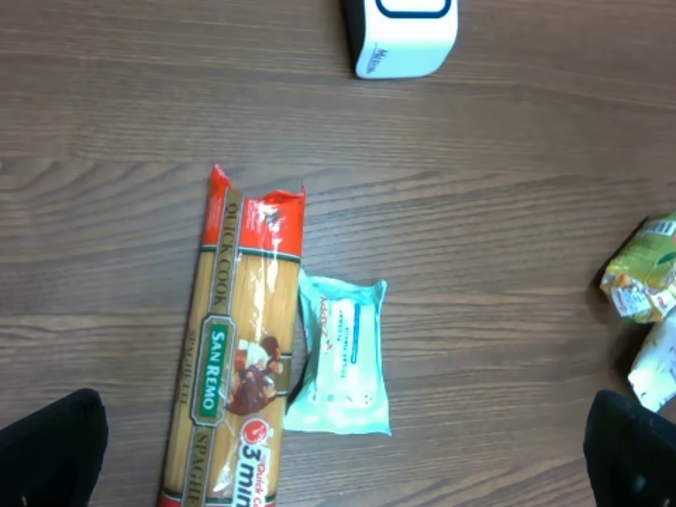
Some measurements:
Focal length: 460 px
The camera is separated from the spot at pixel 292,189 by 0.408 metres.
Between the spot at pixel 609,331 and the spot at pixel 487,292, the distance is 0.146 metres.
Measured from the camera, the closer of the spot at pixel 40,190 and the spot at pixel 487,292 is the spot at pixel 40,190.
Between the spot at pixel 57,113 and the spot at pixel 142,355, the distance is 0.208 metres.
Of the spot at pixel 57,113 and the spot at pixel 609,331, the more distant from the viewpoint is the spot at pixel 609,331.
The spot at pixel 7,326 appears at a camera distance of 0.336 metres.
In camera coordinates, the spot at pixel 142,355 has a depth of 0.356 metres.
